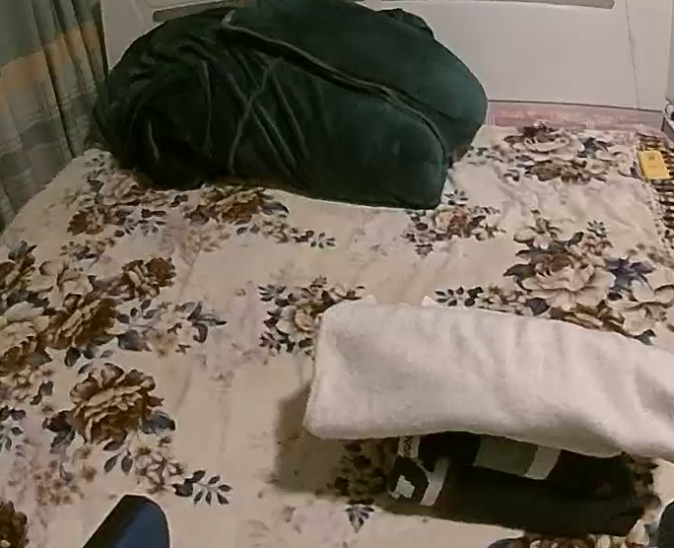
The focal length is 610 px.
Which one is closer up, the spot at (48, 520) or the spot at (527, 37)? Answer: the spot at (48, 520)
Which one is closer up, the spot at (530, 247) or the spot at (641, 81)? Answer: the spot at (530, 247)
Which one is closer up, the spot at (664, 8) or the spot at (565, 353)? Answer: the spot at (565, 353)
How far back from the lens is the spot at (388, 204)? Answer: approximately 126 centimetres
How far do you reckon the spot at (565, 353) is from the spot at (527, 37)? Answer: approximately 127 centimetres
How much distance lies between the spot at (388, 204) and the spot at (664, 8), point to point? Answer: approximately 106 centimetres
